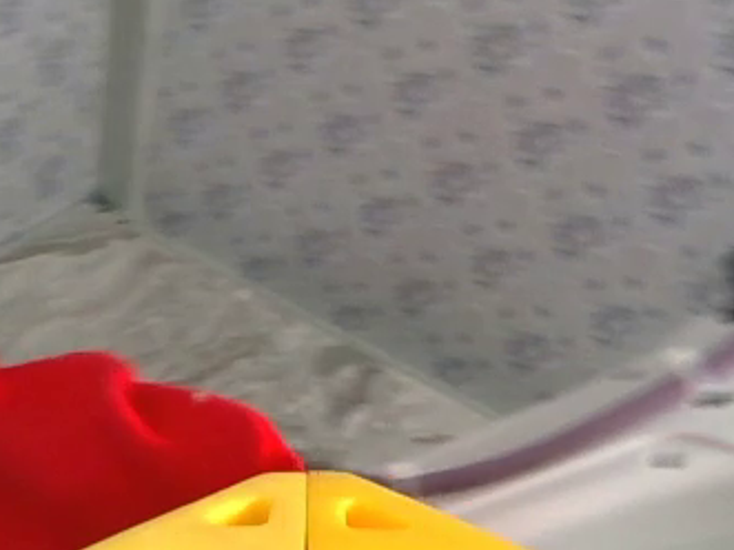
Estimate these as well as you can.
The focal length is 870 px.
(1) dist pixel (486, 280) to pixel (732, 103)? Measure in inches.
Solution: About 10.3 inches, straight-line.
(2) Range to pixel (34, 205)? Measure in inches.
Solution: About 34.1 inches.
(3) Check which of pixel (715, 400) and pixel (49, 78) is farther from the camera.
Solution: Pixel (49, 78).
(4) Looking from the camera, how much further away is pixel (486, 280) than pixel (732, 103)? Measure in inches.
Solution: Depth difference is 6.4 inches.
